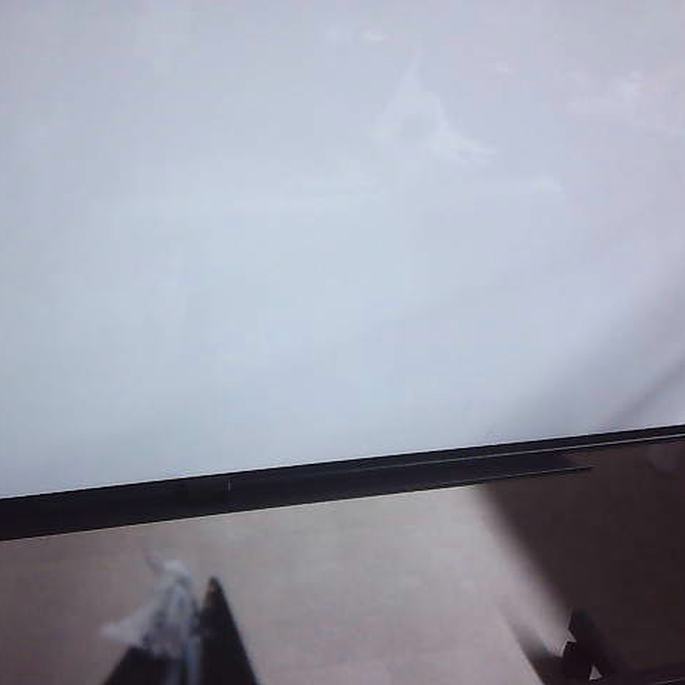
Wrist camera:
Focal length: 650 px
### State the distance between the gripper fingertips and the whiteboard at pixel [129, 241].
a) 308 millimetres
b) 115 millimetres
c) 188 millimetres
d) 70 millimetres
a

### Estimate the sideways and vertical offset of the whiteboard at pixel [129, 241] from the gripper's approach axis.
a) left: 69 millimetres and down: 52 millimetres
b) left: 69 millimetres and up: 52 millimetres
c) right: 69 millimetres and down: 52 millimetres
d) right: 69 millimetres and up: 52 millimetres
a

